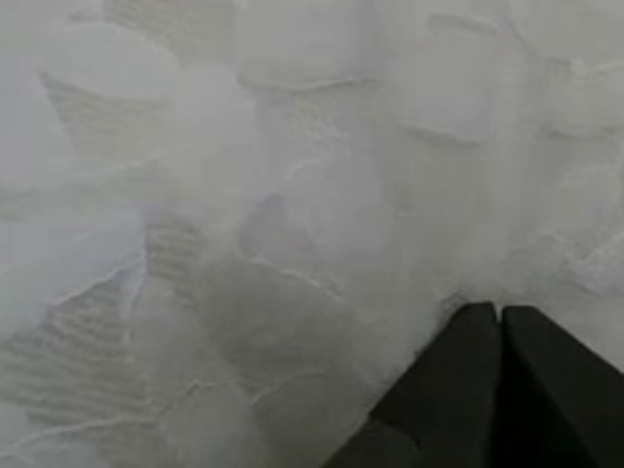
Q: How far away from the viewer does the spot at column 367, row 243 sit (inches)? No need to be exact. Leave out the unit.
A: 5
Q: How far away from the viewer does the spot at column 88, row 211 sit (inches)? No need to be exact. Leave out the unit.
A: 4
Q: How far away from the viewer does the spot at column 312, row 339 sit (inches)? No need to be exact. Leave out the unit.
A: 5
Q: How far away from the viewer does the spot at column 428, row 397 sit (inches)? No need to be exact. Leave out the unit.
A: 3
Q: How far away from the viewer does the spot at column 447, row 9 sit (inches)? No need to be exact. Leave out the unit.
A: 5
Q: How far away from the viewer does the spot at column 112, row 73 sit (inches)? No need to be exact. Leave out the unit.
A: 5
